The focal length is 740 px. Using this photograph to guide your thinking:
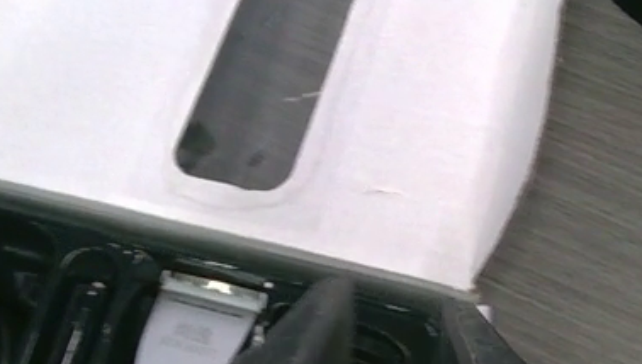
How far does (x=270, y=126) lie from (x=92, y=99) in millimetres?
71

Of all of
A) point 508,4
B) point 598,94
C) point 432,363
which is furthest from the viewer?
point 598,94

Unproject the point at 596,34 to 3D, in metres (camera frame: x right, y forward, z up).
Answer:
(0.123, 0.320, 0.065)

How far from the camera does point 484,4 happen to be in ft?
0.908

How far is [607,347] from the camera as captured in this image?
0.272 metres

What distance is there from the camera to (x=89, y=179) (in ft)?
0.898

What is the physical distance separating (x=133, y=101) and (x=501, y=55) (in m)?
0.138

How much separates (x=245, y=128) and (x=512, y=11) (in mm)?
108

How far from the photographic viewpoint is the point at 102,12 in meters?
0.307

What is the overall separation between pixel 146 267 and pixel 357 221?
0.259 ft

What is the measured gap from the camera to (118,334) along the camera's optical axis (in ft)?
0.863

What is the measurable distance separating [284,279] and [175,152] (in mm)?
63

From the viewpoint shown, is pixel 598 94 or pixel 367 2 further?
pixel 598 94

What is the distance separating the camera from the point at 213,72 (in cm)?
28.6

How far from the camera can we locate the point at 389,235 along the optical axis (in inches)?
9.58

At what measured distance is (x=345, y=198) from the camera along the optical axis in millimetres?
253

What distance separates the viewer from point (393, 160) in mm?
255

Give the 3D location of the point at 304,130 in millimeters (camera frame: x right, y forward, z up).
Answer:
(-5, 268, 18)

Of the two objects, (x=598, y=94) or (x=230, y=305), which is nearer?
(x=230, y=305)

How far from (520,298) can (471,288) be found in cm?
6.4

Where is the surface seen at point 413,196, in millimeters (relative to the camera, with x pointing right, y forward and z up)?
(32, 248, -5)

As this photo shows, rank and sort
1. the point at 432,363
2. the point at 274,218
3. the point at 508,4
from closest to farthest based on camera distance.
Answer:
the point at 432,363 → the point at 274,218 → the point at 508,4
